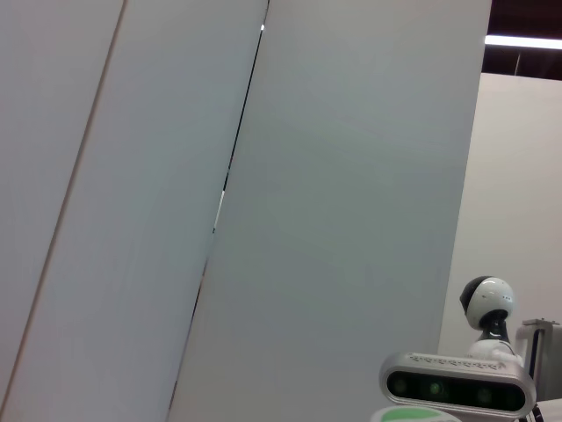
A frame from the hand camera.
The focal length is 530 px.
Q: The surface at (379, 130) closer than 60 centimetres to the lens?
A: No
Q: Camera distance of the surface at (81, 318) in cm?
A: About 58.3 centimetres
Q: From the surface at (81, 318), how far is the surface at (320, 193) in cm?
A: About 44.4 centimetres
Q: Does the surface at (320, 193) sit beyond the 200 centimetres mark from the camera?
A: No
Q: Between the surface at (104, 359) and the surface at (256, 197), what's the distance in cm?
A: About 37.4 centimetres
